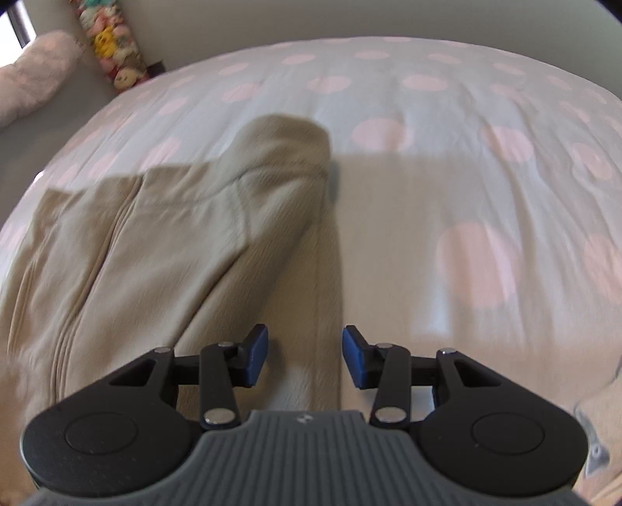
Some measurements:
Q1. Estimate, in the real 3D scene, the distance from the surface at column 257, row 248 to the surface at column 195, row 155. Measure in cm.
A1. 22.9

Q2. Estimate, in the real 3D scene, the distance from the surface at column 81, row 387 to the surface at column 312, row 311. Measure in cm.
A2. 20.4

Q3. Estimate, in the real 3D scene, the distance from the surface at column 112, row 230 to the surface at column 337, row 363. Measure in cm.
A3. 26.2

